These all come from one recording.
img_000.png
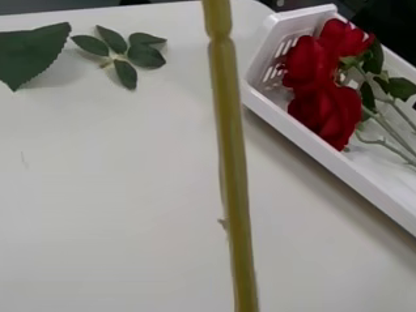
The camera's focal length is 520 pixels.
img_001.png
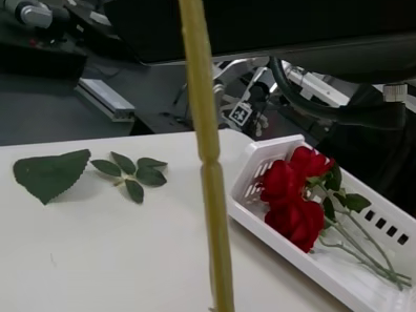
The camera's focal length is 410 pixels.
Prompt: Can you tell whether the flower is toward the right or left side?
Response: Right.

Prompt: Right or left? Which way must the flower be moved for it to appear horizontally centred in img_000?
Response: Left.

